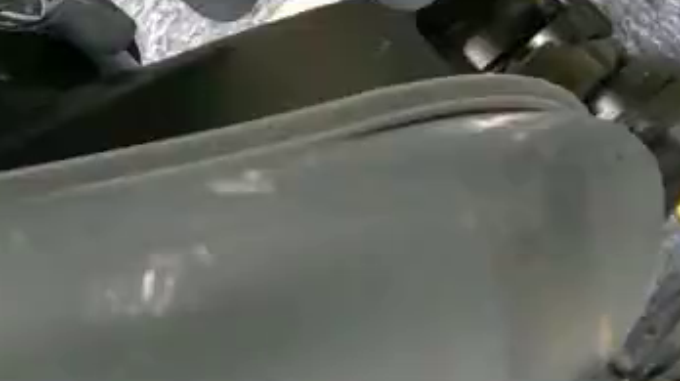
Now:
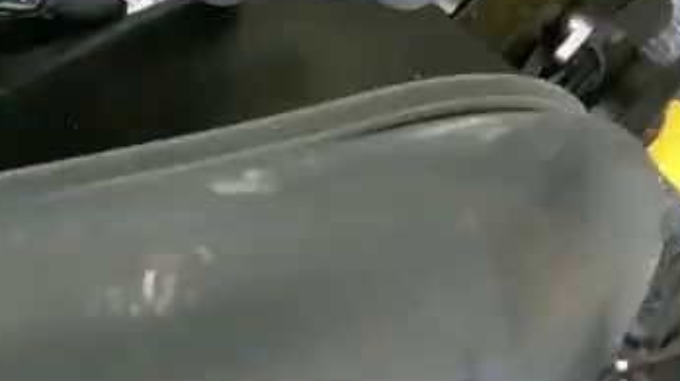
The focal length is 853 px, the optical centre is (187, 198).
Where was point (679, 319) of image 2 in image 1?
[667, 356]
